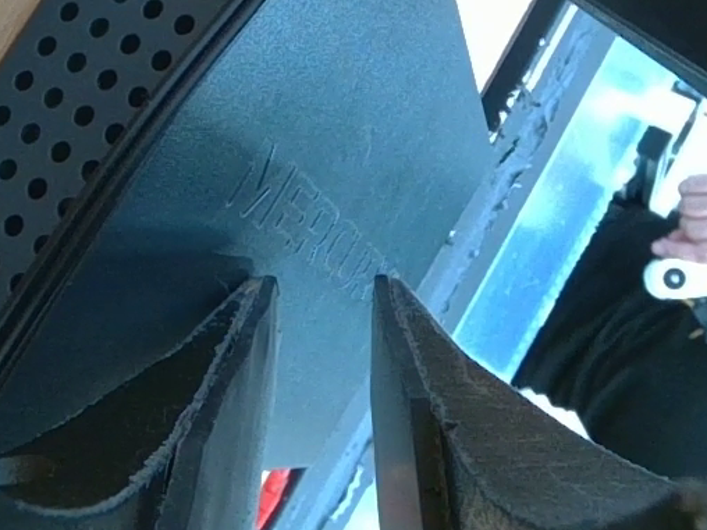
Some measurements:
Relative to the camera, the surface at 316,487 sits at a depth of 38 centimeters.
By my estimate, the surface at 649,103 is 77 centimeters from the camera.
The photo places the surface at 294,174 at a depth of 14 centimeters.
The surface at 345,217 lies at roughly 17 centimeters from the camera.
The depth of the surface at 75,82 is 10 centimeters.
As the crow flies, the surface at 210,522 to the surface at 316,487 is 30 centimeters.
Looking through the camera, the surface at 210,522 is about 8 centimeters away.
